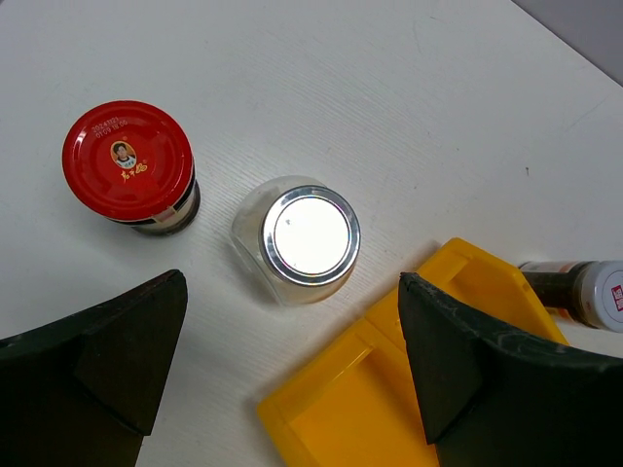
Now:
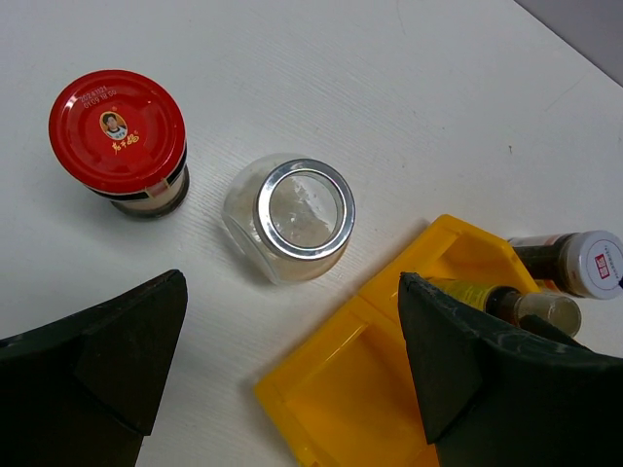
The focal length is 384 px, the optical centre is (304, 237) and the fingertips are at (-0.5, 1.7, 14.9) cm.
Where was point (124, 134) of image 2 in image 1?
[133, 163]
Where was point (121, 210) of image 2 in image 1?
[133, 228]
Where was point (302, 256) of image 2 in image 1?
[305, 282]
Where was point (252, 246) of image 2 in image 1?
[258, 269]
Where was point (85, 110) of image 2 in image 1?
[96, 140]
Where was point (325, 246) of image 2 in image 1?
[329, 272]
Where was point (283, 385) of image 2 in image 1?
[286, 406]
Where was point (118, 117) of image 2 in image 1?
[128, 146]
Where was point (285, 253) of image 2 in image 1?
[289, 279]
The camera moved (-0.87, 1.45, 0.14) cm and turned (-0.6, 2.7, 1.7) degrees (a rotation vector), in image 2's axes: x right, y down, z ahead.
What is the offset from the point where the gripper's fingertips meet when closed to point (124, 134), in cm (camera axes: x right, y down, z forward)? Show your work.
In image 1: (133, 163)
Lens distortion: small
Without the rotation = (133, 163) rotated by (0.6, -2.7, -1.7) degrees = (108, 163)
Shift in y = 163 - 134 = 29 px
Pixels from centre = 163 - 237 = -74 px
Depth = (focal length * move down - pixels from centre * move ahead) / shift = (384 * 1.45 - (-74) * 0.14) / 29 = (556.8 - (-10.36)) / 29 = 567.16 / 29 = 19.6 cm
Right of the camera = (x - centre x) * depth / focal length = (124 - 304) * 19.6 / 384 = -9.2 cm
Down from the camera = (y - centre y) * depth / focal length = (134 - 237) * 19.6 / 384 = -5.3 cm
From the fingertips = (right, down, depth) - fingertips = (-9.2, -5.3, 19.6) - (-0.5, 1.7, 14.9) = (-8.7, -7.0, 4.7) cm
Between the fingers? no
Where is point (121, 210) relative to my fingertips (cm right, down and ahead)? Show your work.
In image 1: (133, 228)
Lens distortion: small
Without the rotation = (133, 228) rotated by (0.6, -2.7, -1.7) degrees = (111, 229)
Shift in y = 229 - 210 = 19 px
Pixels from centre = 229 - 237 = -8 px
Depth = (focal length * move down - pixels from centre * move ahead) / shift = (384 * 1.45 - (-8) * 0.14) / 19 = (556.8 - (-1.12)) / 19 = 557.92 / 19 = 29.4 cm
Right of the camera = (x - centre x) * depth / focal length = (121 - 304) * 29.4 / 384 = -14.0 cm
Down from the camera = (y - centre y) * depth / focal length = (210 - 237) * 29.4 / 384 = -2.1 cm
From the fingertips = (right, down, depth) - fingertips = (-14.0, -2.1, 29.4) - (-0.5, 1.7, 14.9) = (-13.5, -3.8, 14.5) cm
Between the fingers? no
